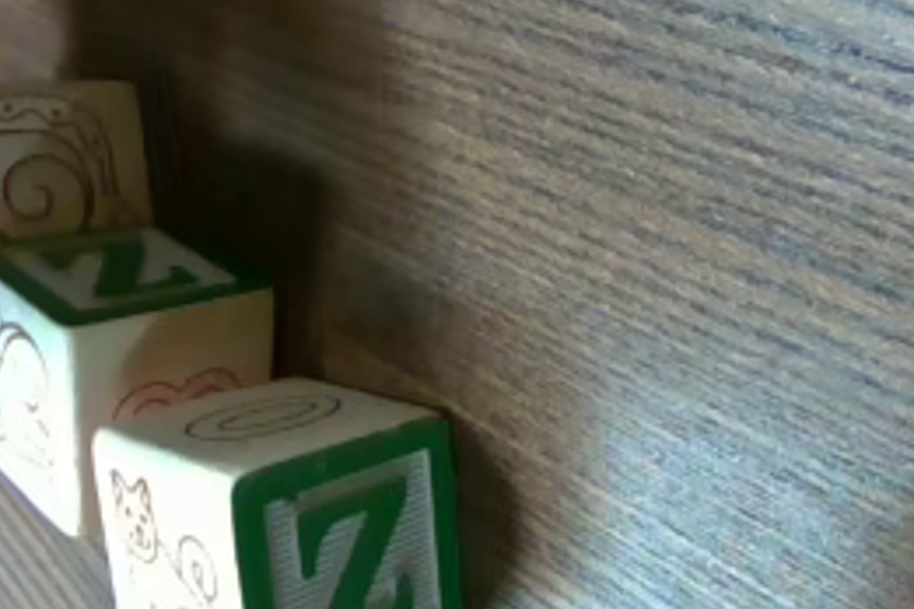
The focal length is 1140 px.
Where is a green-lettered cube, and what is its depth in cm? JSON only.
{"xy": [274, 484], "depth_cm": 11.9}
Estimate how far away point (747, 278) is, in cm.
10.3
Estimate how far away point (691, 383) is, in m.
0.110
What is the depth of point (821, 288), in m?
0.098
